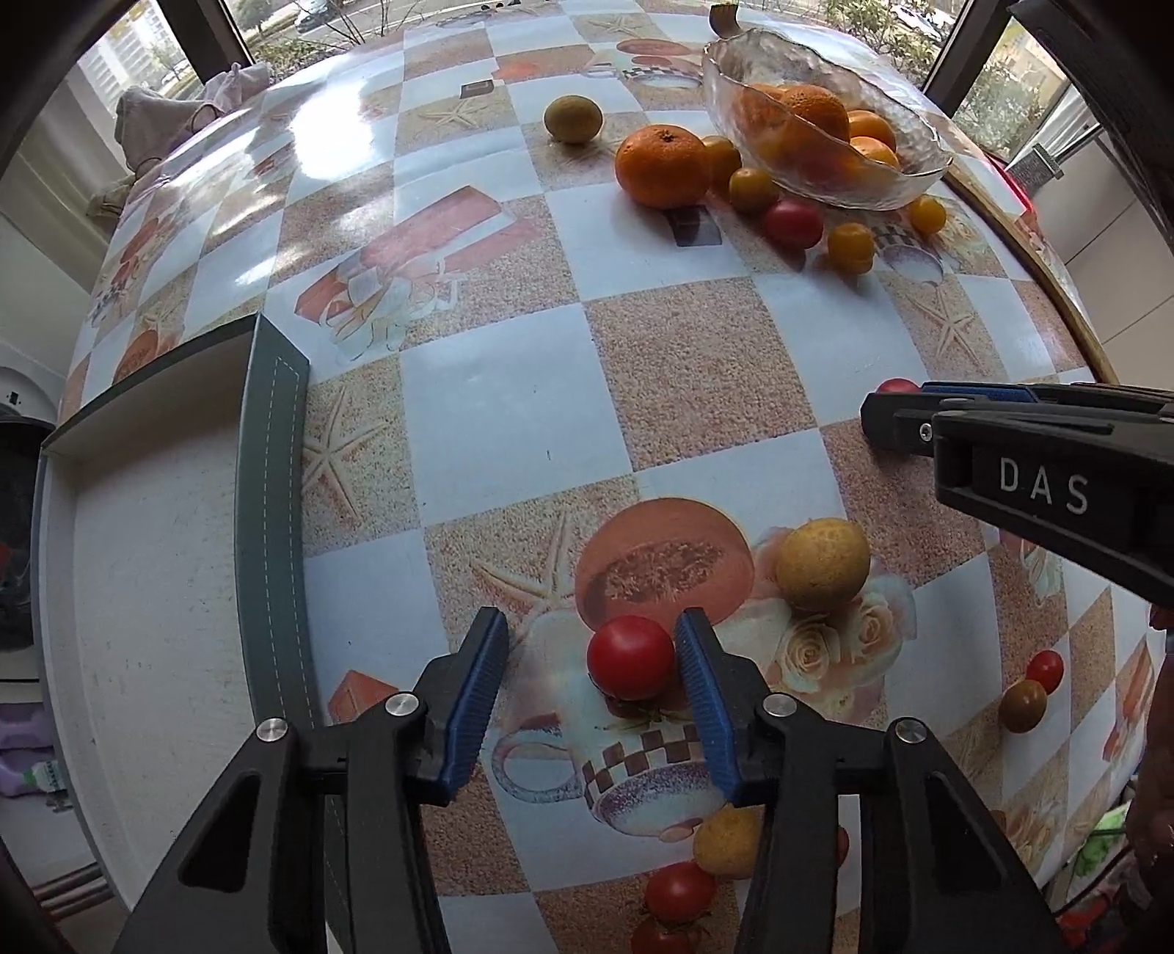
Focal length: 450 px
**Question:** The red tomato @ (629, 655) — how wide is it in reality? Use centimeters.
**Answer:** That'd be about 2.3 cm.

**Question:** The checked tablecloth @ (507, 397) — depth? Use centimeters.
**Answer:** 13.9 cm or so.

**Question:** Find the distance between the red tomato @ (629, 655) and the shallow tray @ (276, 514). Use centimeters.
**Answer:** My estimate is 11.2 cm.

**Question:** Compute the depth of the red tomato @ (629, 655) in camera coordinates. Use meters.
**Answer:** 0.108 m from the camera.

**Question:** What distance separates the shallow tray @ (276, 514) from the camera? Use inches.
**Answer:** The shallow tray @ (276, 514) sits about 4.5 in away.

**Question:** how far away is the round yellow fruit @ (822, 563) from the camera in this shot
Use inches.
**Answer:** About 4.2 in from the camera.

